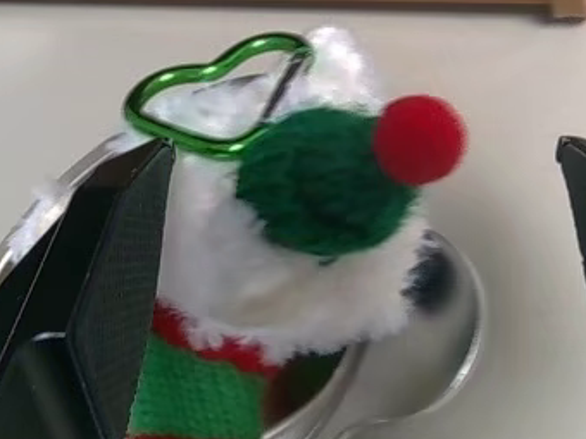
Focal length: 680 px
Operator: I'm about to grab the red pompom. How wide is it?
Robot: 15mm
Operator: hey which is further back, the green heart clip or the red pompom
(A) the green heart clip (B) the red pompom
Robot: (A)
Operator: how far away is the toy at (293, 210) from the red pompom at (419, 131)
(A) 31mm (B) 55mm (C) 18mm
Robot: (A)
